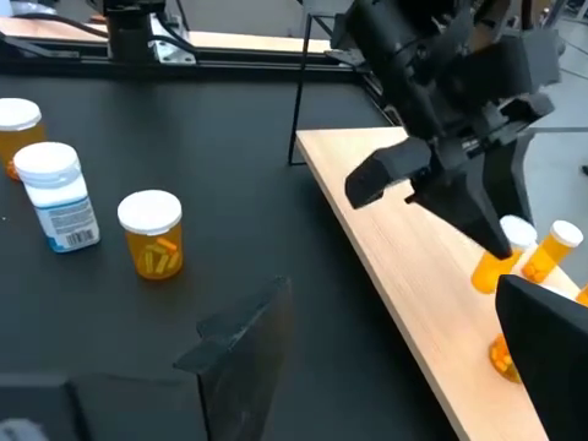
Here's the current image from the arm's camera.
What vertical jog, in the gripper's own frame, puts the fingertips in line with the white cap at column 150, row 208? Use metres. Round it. Down 0.04 m
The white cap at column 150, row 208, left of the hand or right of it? Left
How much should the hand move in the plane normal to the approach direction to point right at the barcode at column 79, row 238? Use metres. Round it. Left 0.25 m; down 0.08 m
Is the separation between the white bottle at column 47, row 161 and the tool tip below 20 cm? No
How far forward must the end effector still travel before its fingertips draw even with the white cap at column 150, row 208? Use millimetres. Around 198 mm
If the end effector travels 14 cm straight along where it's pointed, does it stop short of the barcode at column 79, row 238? Yes
